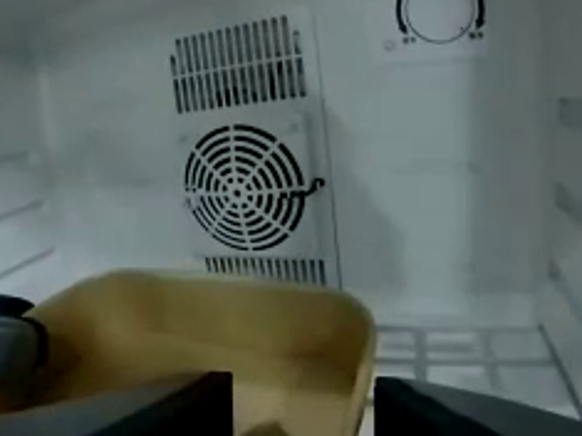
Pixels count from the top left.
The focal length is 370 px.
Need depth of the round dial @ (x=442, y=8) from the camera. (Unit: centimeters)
17.6
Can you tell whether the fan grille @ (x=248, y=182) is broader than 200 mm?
Nope.
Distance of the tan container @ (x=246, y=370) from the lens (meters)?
0.148
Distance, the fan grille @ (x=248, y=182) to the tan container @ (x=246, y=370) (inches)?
4.3
